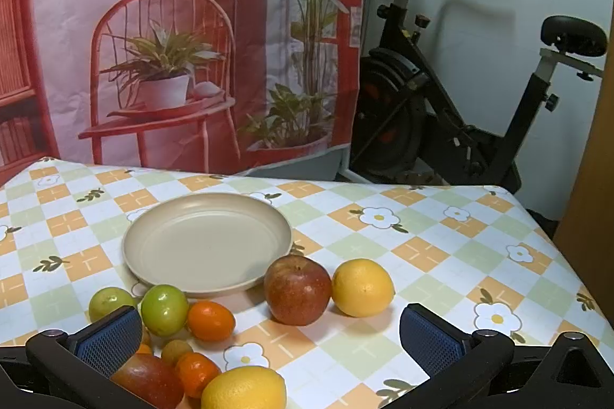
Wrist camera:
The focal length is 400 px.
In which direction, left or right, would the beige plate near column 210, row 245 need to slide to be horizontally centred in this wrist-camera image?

right

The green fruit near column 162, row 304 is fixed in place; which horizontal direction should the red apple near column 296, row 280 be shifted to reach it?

left

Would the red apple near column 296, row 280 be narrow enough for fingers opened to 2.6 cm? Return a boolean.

false

